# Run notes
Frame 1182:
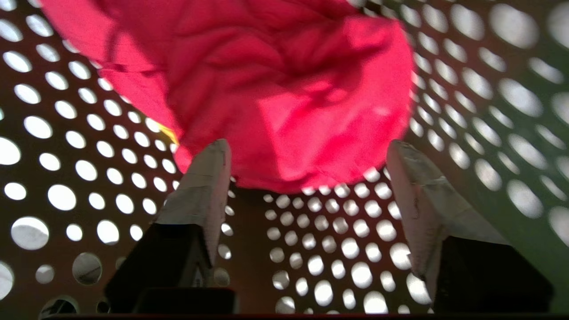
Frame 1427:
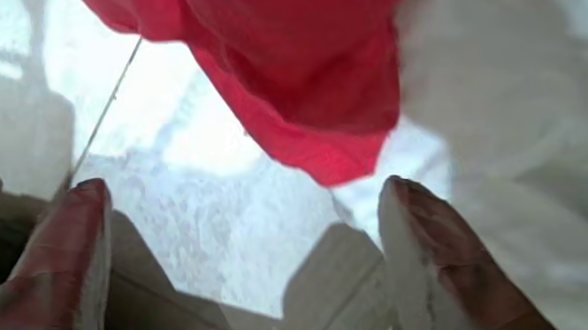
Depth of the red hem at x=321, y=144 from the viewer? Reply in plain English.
About 310mm.
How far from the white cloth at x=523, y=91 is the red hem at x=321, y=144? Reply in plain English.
Around 96mm, point to point.
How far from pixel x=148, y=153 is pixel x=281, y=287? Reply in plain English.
Around 213mm.
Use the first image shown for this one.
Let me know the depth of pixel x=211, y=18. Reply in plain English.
Approximately 249mm.
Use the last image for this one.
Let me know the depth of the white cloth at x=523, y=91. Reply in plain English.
About 286mm from the camera.
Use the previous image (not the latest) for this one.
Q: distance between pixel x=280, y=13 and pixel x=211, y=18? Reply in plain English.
61mm
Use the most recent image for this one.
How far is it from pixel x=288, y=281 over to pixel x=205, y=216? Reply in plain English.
They're about 122mm apart.
